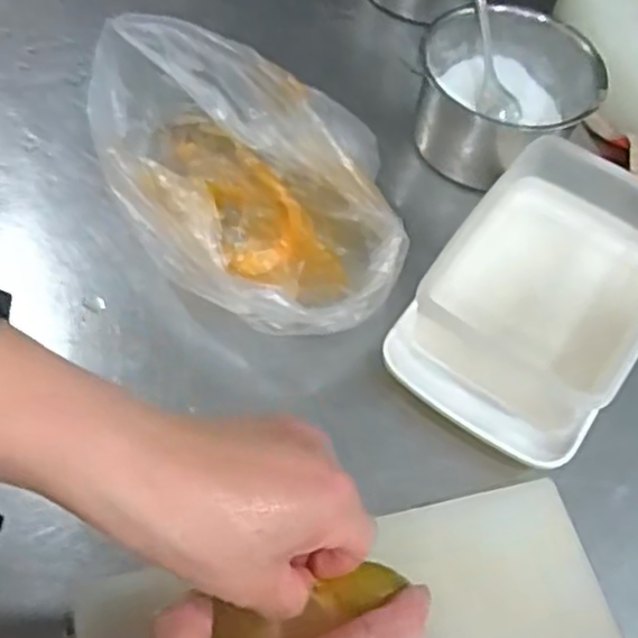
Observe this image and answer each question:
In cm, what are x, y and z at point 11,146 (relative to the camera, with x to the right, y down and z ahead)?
(-23.8, -13.4, 56.0)

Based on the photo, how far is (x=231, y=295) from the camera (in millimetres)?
446

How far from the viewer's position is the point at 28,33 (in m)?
0.632

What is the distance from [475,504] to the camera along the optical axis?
0.428 metres

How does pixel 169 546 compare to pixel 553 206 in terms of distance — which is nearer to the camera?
pixel 169 546

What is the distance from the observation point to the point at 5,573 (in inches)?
15.74

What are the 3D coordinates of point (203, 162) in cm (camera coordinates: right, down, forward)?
(-9.0, -12.3, 57.0)

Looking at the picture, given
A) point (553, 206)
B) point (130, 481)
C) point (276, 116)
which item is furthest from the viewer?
point (553, 206)

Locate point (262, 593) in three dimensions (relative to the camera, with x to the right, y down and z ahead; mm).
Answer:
(-21, 105, 282)

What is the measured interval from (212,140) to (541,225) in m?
0.261

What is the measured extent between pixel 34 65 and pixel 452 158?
35.7 cm

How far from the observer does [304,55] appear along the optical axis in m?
0.706

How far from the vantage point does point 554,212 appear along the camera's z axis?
0.552 metres

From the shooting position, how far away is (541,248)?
54.4 centimetres

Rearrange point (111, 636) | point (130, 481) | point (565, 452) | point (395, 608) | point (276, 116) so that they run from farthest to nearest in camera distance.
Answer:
point (276, 116) > point (565, 452) > point (111, 636) > point (395, 608) > point (130, 481)

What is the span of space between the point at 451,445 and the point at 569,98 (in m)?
0.303

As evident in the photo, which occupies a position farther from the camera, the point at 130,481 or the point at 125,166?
the point at 125,166

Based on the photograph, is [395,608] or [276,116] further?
[276,116]

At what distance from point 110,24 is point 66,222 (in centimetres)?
14.8

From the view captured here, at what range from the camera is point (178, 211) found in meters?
0.484

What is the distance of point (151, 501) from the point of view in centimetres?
26.0

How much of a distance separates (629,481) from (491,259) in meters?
0.174

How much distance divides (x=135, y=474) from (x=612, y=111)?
520 mm
